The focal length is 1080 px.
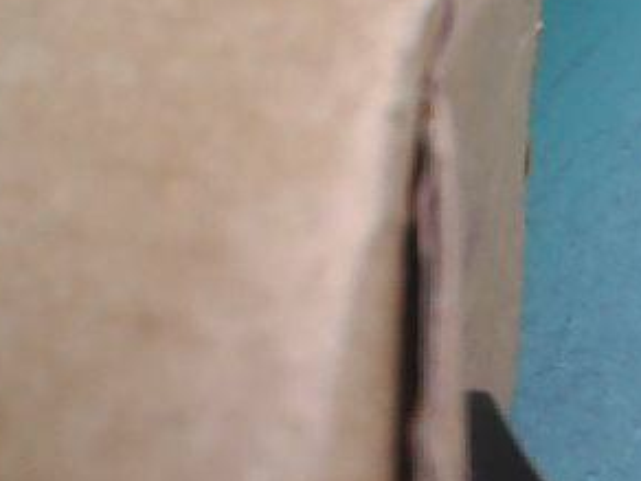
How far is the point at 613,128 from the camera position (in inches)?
11.41

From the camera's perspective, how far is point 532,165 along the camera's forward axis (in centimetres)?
28.7

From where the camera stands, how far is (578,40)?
0.302m

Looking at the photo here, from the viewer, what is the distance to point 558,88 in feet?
0.970

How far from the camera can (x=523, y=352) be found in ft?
0.874

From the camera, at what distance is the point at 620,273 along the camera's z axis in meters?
0.273
